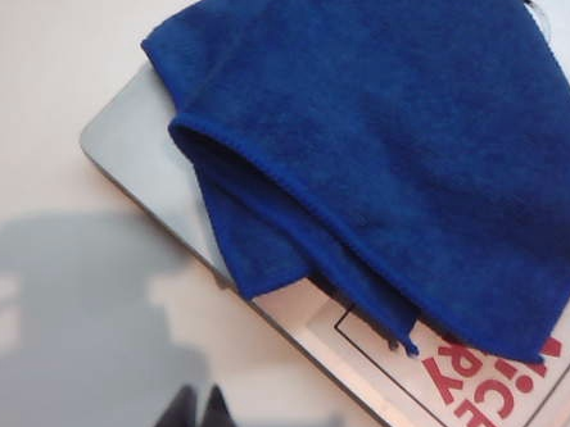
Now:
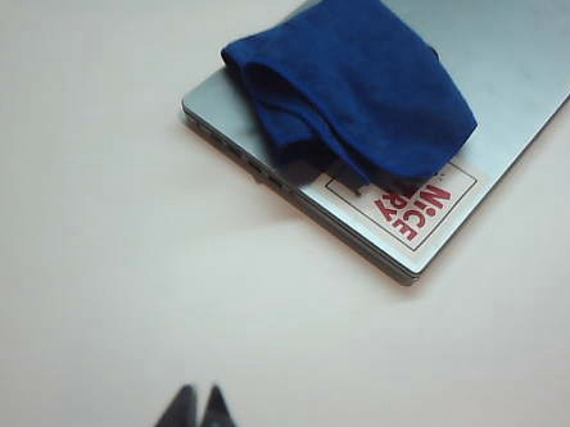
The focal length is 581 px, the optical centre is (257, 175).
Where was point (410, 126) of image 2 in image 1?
[497, 225]
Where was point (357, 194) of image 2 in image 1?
[391, 345]
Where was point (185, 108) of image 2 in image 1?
[88, 155]
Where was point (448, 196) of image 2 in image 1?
[558, 350]
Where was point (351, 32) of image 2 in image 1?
[387, 13]
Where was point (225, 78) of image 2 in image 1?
[153, 92]
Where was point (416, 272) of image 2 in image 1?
out of view
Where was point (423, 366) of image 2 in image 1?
out of view
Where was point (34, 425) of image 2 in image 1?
out of view
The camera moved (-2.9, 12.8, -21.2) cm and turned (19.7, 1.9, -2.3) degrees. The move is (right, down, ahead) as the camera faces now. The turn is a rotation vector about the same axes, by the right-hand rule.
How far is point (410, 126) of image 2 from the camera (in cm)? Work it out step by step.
In image 1: (497, 225)
Lens distortion: small
Without the rotation = (497, 225) rotated by (-19.7, -1.9, 2.3) degrees = (490, 449)
Parallax in y = 449 - 126 = 323 px
Pixels from centre = 449 - 175 = 274 px
Depth = (focal length · move down - pixels from centre · move ahead) / parallax = (581 · 12.8 - 274 · (-21.2)) / 323 = (7436.8 - (-5808.8)) / 323 = 13245.6 / 323 = 41.0 cm
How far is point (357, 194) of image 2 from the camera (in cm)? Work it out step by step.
In image 1: (391, 345)
Lens distortion: small
Without the rotation = (391, 345) rotated by (-19.7, -1.9, 2.3) degrees = (381, 601)
Parallax in y = 601 - 194 = 407 px
Pixels from centre = 601 - 175 = 426 px
Depth = (focal length · move down - pixels from centre · move ahead) / parallax = (581 · 12.8 - 426 · (-21.2)) / 407 = (7436.8 - (-9031.2)) / 407 = 16468 / 407 = 40.5 cm
